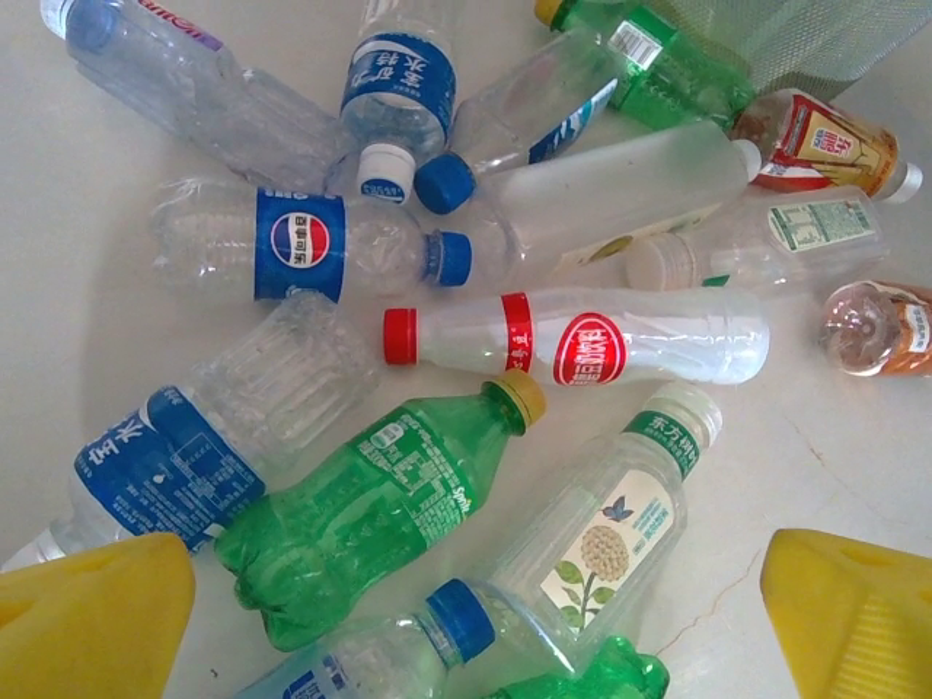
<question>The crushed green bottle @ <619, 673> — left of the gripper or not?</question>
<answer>no</answer>
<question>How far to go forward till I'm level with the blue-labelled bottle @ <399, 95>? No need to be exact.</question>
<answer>26 centimetres</answer>
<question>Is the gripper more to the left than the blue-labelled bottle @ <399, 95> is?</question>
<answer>no</answer>
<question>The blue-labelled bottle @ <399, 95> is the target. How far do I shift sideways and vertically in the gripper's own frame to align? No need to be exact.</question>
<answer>4 centimetres left, 6 centimetres up</answer>
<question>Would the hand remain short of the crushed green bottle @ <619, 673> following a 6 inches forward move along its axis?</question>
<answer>no</answer>
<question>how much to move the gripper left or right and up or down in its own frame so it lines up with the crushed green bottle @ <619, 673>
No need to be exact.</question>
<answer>6 centimetres right, 16 centimetres down</answer>
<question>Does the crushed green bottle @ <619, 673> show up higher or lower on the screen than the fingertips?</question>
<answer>lower</answer>
